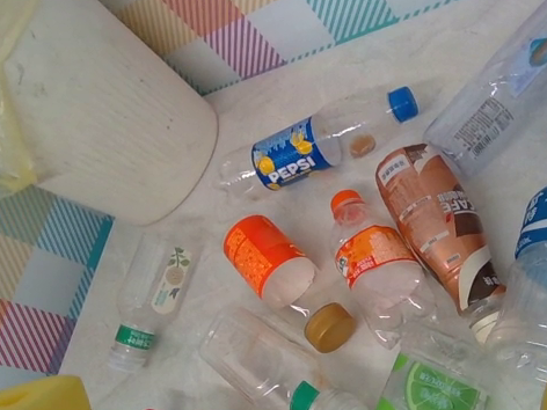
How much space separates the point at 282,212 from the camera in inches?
20.11

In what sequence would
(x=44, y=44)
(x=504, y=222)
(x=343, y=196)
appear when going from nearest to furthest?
(x=504, y=222) → (x=343, y=196) → (x=44, y=44)

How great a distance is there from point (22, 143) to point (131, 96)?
121 mm

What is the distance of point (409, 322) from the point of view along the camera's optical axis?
308 mm

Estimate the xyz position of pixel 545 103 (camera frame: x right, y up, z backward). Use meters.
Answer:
(0.222, 0.083, -0.359)

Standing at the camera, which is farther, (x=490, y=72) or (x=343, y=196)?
(x=343, y=196)

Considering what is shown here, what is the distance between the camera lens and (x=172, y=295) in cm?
53.4

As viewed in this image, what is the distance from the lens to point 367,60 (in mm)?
534

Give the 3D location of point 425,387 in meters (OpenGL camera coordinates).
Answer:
(0.095, -0.114, -0.272)

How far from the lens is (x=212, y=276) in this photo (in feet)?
1.77

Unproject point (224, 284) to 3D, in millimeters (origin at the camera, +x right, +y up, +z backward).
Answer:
(-55, -90, -519)

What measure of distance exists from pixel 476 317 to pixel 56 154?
1.470ft

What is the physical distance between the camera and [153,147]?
562 millimetres

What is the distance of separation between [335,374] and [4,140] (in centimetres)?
39.8

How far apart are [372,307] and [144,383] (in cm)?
33.3

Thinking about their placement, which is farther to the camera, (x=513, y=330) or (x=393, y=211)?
(x=393, y=211)

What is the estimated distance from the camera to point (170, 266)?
53.4 cm

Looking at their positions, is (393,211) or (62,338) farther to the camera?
(62,338)

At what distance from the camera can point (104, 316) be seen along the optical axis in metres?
0.65

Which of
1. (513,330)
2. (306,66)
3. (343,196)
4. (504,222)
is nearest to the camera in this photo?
(513,330)

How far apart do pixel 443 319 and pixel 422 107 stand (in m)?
0.22

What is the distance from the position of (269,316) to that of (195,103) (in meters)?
0.31

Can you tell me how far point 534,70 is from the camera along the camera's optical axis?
347mm
